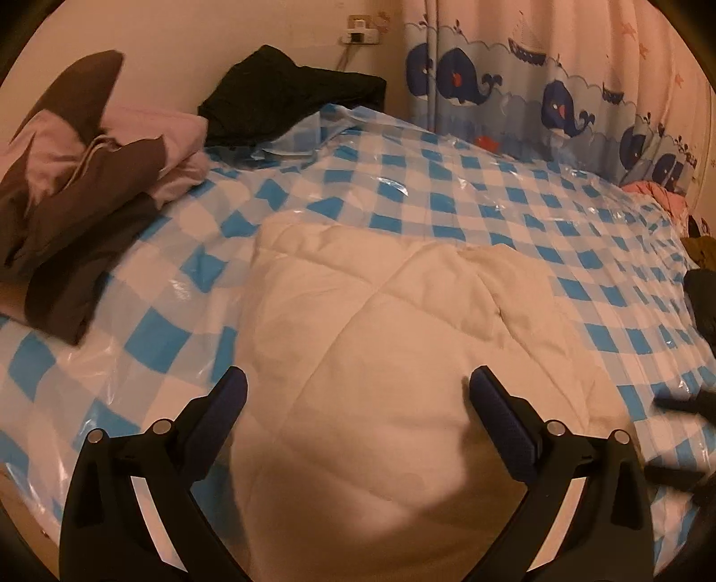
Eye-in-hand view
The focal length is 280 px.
Q1. Find the depth of pixel (367, 136). Use mm. Format: JSON
A1. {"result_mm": 612}

Q2. What's the difference between how far pixel (535, 128) is and how far pixel (329, 182) is from the camera, in mm? Format: JSON
A2. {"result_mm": 227}

Q3. What distance is pixel (197, 431) from the camera at, in mm? Format: JSON
A3. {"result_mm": 66}

Q4. Checking: how far is pixel (129, 366) from my camera right now, in mm? Format: JSON
A4. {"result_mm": 179}

